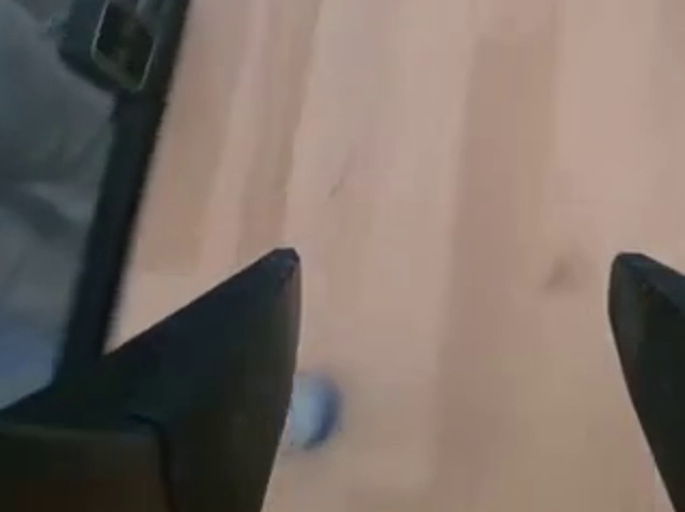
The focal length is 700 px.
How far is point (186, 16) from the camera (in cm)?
45.0
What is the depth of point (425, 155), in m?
0.364
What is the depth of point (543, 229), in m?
0.331
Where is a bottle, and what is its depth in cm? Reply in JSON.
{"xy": [315, 411], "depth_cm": 32.9}
